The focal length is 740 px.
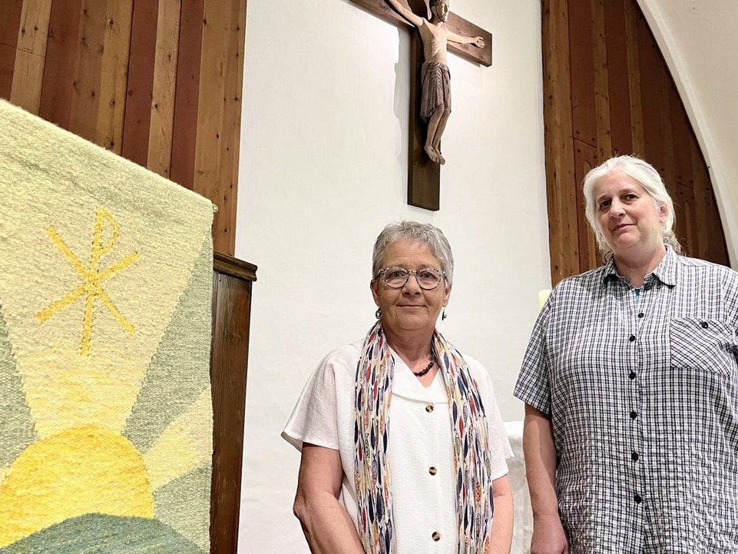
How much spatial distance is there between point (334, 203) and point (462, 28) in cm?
137

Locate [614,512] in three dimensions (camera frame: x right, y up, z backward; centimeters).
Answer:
(49, -46, -145)

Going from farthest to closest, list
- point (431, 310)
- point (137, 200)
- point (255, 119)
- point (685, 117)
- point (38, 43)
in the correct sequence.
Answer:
point (685, 117), point (255, 119), point (38, 43), point (431, 310), point (137, 200)

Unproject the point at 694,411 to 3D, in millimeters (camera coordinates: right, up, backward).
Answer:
(641, -265, -1436)

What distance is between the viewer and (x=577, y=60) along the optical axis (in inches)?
188

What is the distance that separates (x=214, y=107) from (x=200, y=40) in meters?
0.28

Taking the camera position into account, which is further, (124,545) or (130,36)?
(130,36)

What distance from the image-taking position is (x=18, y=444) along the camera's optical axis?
77 centimetres

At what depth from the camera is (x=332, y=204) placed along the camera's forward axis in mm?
3327

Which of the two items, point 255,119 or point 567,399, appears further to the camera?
point 255,119

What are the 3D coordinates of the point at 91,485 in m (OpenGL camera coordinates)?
(-0.32, -0.24, -0.85)

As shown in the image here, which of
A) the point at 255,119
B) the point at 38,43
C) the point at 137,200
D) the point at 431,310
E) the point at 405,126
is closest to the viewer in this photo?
the point at 137,200

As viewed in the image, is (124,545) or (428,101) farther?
(428,101)

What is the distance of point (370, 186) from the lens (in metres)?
3.51

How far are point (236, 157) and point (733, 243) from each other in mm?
4383

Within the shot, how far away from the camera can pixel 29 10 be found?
8.46 ft

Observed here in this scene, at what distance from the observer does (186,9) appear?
9.88 ft

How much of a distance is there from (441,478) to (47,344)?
0.80 meters

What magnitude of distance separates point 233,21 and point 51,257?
2.52 metres

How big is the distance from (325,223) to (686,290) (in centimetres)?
196

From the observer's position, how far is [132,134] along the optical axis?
2.77m

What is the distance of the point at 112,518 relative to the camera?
2.88 ft

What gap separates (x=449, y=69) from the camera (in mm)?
3913
